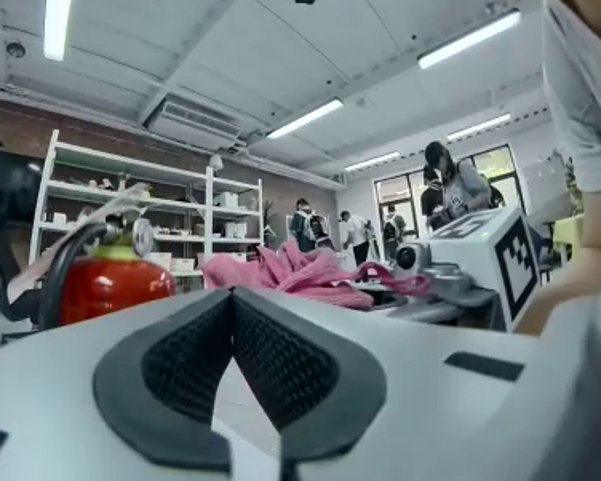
### Distance of the spot at pixel (77,40) from the lens in centimetres? Answer in a sentence.
The spot at pixel (77,40) appears at a camera distance of 119 cm.

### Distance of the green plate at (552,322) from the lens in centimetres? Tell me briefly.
I don't see any green plate in this image.

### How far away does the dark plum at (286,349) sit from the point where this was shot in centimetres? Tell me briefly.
The camera can't see the dark plum from here.

